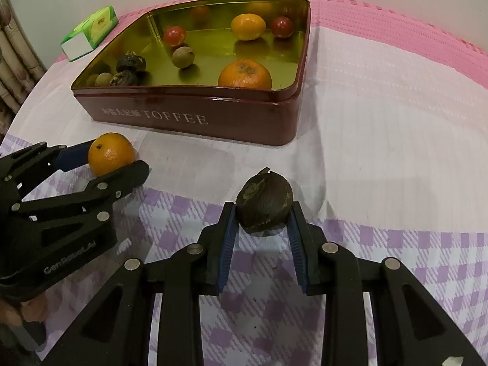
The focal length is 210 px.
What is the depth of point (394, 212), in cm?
12.1
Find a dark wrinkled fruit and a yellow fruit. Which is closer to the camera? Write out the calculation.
Dark wrinkled fruit: pixel (263, 202), depth ~ 10.7 cm
Yellow fruit: pixel (248, 27), depth ~ 20.7 cm
Compare the depths: 10.7 < 20.7
Answer: dark wrinkled fruit
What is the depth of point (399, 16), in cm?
26.9
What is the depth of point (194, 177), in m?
0.144
